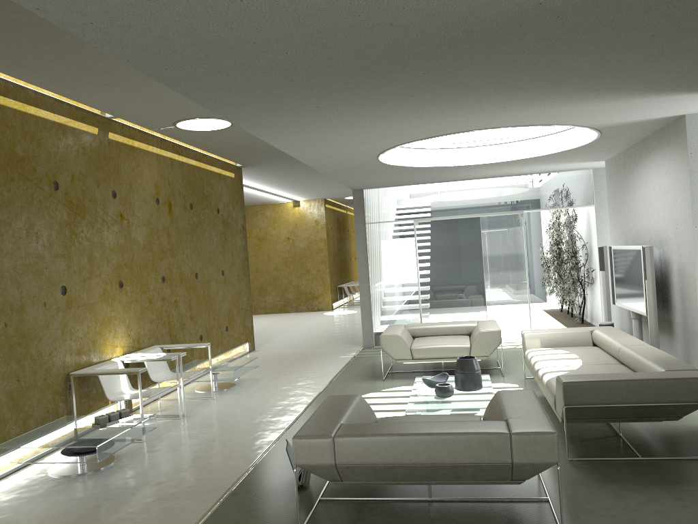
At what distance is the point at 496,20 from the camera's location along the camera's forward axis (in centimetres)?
299

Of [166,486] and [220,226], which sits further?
[220,226]

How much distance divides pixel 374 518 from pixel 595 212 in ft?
24.5

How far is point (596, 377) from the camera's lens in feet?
14.4

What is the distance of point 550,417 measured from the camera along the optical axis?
215 inches

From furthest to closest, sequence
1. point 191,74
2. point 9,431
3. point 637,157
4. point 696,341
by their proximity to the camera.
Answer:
point 637,157 → point 696,341 → point 9,431 → point 191,74

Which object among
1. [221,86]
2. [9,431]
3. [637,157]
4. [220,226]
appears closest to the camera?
[221,86]

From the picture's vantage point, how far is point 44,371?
5.42 m

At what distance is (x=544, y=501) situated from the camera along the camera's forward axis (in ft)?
12.2

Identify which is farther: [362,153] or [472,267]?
[472,267]

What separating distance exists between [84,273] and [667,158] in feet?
20.0

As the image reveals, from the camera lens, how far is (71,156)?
603cm

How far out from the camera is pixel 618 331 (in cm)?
642

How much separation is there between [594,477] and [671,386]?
86cm

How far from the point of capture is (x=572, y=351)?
632cm

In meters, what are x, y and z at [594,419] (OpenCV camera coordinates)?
(1.82, 1.17, 4.49)

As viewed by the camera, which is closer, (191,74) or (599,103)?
(191,74)

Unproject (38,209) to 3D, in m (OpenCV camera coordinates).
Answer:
(-2.82, -0.47, 5.49)

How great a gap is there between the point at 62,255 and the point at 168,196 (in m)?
2.39

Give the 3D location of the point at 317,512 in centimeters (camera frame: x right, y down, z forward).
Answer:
(-19, 157, 379)

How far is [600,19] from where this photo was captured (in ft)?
10.1

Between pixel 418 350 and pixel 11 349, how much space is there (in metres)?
4.40

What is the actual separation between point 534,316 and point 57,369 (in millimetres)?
9987
